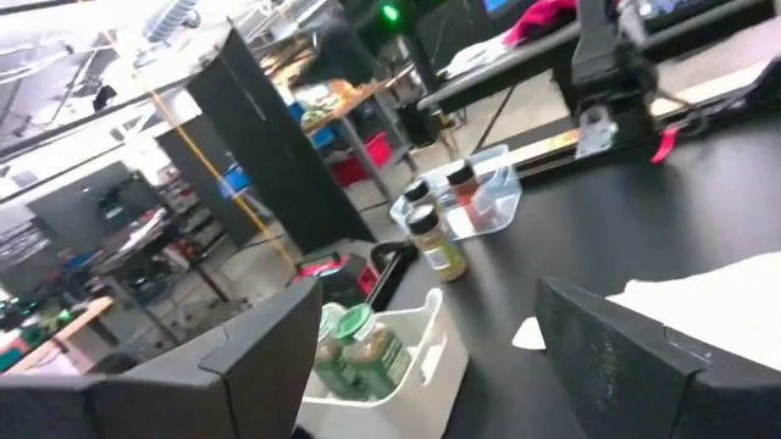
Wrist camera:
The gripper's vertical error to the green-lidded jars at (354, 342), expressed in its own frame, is 0.176 m down.
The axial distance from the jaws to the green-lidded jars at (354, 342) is 0.214 m.
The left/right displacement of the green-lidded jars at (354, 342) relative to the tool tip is 0.048 m to the left.
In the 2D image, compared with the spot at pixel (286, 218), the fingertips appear lower.
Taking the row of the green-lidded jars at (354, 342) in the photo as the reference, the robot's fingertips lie above it.
